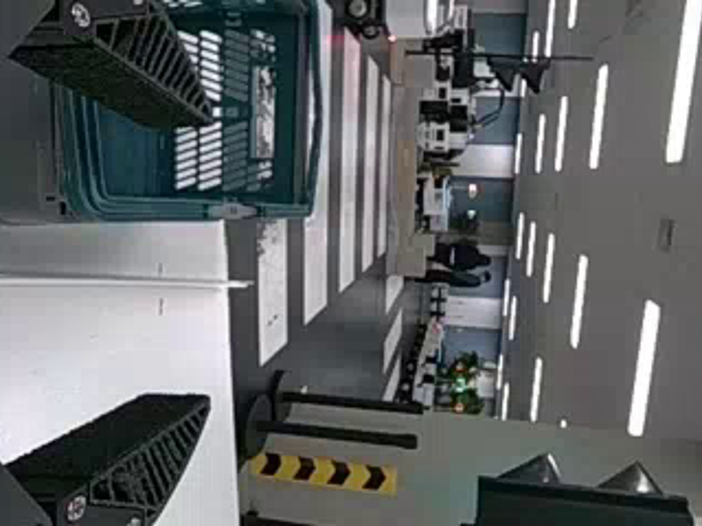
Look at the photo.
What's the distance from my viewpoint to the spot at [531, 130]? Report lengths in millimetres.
Approximately 10870 mm.

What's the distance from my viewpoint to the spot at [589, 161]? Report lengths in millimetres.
Approximately 6060 mm.

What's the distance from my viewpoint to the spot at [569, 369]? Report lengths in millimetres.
Approximately 6384 mm.

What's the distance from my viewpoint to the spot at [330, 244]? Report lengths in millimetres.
Approximately 3884 mm.

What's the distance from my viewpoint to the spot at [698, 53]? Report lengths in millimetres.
Approximately 3251 mm.

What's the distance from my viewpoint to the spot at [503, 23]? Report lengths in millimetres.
Approximately 11653 mm.

